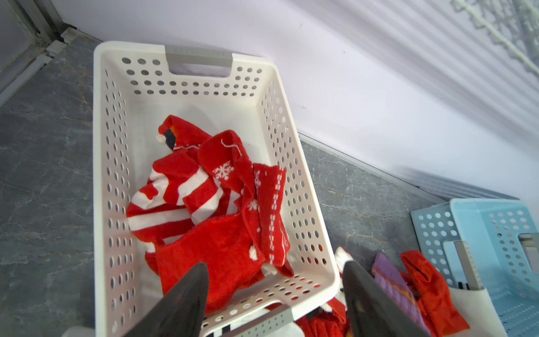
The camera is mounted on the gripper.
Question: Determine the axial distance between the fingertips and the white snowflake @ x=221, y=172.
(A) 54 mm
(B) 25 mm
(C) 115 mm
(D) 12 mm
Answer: C

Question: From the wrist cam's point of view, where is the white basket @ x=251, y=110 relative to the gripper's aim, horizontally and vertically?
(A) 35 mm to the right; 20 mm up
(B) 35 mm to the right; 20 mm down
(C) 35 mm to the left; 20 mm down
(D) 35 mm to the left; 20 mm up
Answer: D

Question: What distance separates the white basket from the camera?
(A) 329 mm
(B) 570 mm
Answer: A

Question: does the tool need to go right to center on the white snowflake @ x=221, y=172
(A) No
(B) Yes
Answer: A

